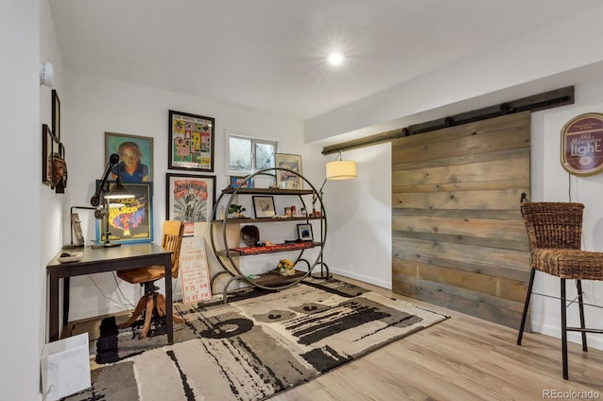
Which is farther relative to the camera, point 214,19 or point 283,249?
point 283,249

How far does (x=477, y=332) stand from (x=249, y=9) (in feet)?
10.5

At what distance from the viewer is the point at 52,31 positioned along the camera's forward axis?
212 centimetres

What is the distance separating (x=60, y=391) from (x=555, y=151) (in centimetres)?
399

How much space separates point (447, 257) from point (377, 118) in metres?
1.77

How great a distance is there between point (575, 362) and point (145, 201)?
4049mm

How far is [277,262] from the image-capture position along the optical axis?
4.32 m

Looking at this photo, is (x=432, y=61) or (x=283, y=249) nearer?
(x=432, y=61)

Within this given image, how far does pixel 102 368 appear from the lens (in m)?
2.01

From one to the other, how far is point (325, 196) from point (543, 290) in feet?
9.90

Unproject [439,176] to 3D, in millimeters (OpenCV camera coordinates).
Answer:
(1570, -273, 3296)

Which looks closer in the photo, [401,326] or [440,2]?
[440,2]

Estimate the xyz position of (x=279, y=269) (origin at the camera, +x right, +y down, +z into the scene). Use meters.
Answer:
(-0.31, 0.95, 4.05)

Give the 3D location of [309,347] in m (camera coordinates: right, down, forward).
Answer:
(0.06, 1.16, 2.29)

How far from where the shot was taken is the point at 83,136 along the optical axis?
9.60 ft

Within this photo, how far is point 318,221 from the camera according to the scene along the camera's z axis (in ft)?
15.7

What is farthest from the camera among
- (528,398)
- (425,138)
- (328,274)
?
(328,274)

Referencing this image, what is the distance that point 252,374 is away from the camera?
195 centimetres

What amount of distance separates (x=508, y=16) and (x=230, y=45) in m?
2.11

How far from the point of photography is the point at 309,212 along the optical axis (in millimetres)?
4691

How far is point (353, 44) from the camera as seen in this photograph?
7.98 feet

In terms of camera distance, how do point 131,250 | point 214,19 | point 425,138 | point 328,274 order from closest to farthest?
point 214,19, point 131,250, point 425,138, point 328,274

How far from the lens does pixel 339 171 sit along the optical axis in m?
3.97
